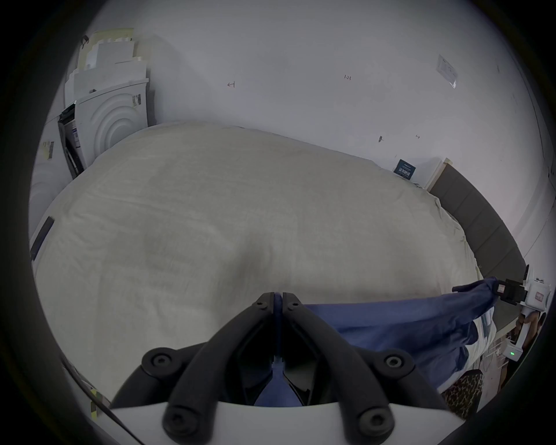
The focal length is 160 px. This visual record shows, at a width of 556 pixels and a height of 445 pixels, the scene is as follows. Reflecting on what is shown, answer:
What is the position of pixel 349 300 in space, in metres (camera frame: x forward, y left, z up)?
(0.262, -0.131, -0.143)

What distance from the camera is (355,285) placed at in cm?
28.5

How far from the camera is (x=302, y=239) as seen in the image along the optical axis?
336mm

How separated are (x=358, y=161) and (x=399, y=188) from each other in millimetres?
281

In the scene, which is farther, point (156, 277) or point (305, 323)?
point (156, 277)

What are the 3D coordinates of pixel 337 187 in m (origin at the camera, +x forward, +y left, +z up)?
(0.526, -0.199, 0.121)

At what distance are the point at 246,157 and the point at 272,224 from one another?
32.2cm

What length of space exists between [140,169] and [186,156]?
0.549 feet

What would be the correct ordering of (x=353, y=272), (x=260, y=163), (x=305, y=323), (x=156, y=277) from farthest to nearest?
(x=260, y=163), (x=353, y=272), (x=156, y=277), (x=305, y=323)

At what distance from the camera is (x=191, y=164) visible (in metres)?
0.45

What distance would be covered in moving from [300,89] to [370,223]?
0.82 meters

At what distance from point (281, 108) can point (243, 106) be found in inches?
9.21

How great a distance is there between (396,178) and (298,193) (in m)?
0.84

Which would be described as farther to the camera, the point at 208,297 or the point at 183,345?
the point at 208,297

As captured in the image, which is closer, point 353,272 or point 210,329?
point 210,329

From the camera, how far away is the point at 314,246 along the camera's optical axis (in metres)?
0.33

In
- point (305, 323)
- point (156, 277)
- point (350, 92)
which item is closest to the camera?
point (305, 323)

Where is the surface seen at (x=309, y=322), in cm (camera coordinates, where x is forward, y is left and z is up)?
(7.2, -1.6, -5.0)

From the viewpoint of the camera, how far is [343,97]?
0.71 metres

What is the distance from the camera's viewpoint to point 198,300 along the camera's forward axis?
8.31 inches

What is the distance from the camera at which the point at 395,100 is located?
2.104 feet

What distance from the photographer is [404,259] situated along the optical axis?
36.3 cm

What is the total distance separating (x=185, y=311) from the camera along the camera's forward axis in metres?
0.20
